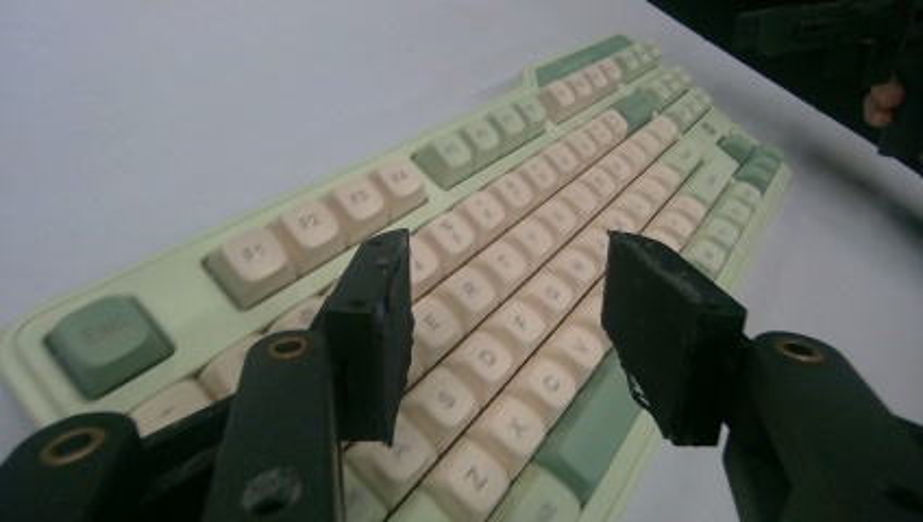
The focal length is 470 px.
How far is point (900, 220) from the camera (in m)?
0.362
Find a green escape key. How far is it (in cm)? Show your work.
Position in the image: (105, 344)
Edges: (84, 306), (129, 378)
Span in the image = sqrt((129 - 84)^2 + (378 - 306)^2) = 85 px
Actual span ≈ 1.9 cm
Distance from the camera = focal length * actual span / span in the image = 470 * 1.9 / 85 = 10.5 cm
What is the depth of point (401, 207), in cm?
16.2
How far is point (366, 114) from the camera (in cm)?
24.0
